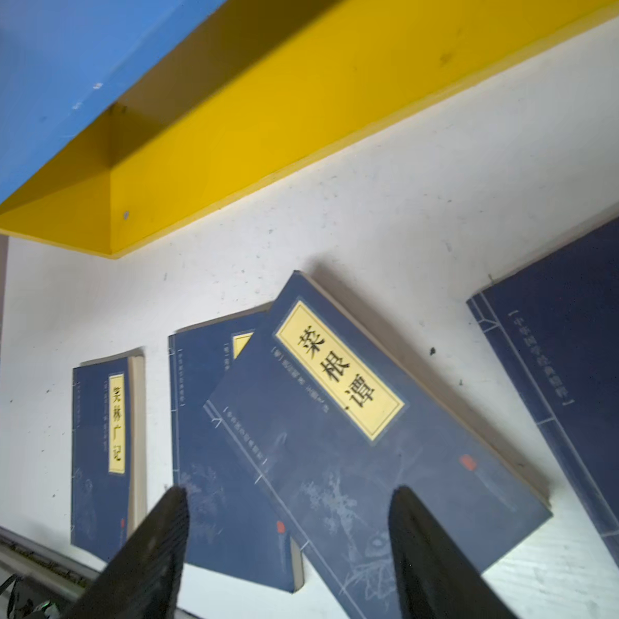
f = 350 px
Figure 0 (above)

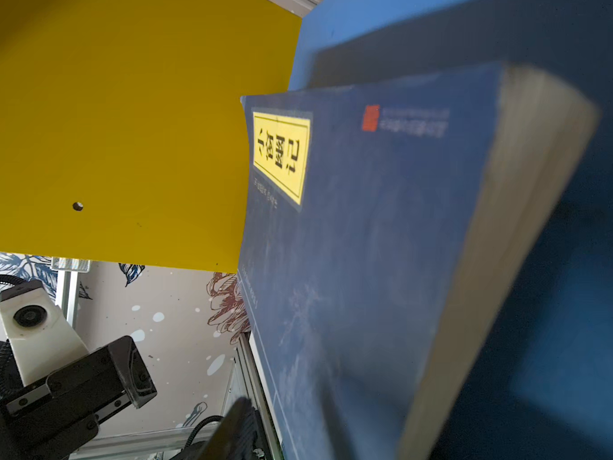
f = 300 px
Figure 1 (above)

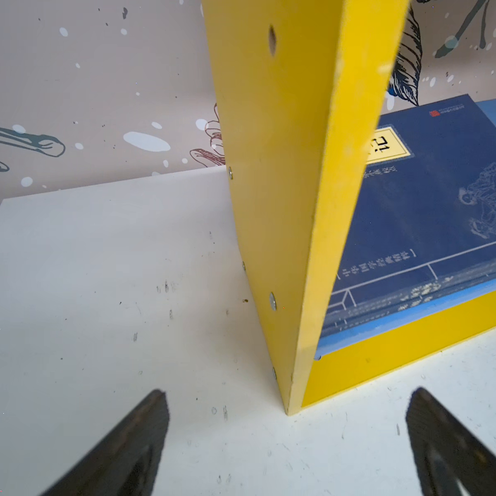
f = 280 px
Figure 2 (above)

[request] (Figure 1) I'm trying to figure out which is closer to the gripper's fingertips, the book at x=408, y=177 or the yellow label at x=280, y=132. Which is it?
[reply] The book.
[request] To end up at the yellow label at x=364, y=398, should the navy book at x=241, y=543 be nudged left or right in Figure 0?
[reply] Right.
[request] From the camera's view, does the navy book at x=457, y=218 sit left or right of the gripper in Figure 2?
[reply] Right.
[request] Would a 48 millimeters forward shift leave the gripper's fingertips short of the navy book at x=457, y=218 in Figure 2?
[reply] Yep.
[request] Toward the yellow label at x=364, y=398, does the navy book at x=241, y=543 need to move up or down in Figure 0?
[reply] Up.
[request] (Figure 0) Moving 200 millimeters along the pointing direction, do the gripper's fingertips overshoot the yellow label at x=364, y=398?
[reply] Yep.
